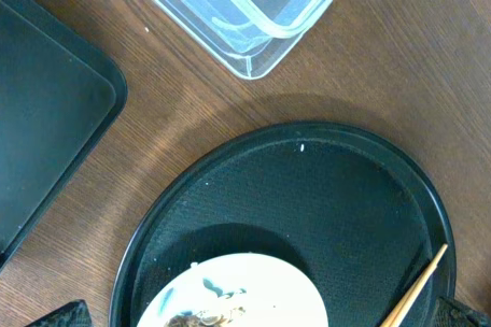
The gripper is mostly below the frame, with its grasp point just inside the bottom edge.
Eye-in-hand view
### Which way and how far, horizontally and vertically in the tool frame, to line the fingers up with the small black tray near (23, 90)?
Shift 18.0 centimeters to the left and 2.9 centimeters up.

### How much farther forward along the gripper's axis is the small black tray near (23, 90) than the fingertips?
About 19.3 centimeters, forward only.

